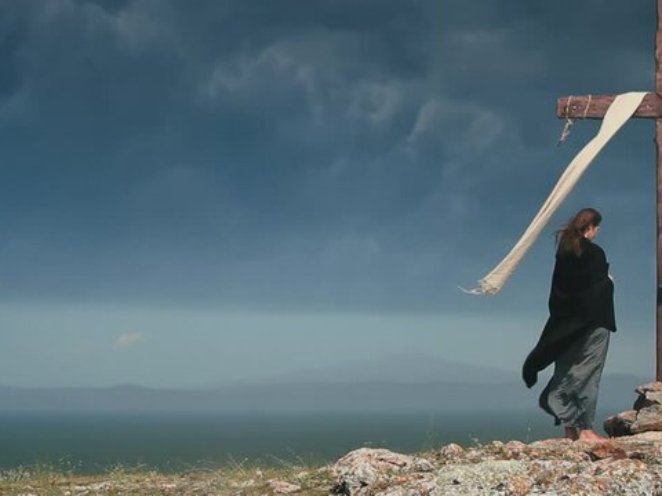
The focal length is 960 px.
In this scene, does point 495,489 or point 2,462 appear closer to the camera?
point 495,489

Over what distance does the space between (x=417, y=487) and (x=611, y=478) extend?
1621mm

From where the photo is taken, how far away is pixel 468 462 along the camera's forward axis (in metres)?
10.2

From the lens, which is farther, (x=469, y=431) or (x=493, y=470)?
(x=469, y=431)

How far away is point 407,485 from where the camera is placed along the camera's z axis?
8531 millimetres

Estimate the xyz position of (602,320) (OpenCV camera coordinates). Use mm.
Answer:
(3633, 972, 12954)

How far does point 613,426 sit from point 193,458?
19.6 ft

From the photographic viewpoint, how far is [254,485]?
10893 mm

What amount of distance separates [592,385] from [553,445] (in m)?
2.40

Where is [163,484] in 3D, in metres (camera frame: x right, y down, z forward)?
(-2.09, 2.95, 11.88)

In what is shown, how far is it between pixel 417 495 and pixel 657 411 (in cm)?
621

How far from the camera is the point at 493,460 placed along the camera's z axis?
29.2 ft

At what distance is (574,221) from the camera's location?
13117mm

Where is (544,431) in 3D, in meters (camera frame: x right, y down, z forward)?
(3.00, 2.59, 13.56)

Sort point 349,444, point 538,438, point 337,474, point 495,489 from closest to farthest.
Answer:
point 495,489, point 337,474, point 538,438, point 349,444

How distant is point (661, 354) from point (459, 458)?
5034mm

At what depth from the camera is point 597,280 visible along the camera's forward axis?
1305 centimetres

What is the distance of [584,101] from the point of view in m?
14.8

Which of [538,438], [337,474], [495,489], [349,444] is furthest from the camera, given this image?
[349,444]

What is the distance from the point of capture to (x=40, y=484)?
1257 cm

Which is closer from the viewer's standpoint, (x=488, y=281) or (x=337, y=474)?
(x=337, y=474)

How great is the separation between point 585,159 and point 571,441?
14.9ft

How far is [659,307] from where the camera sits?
47.1ft
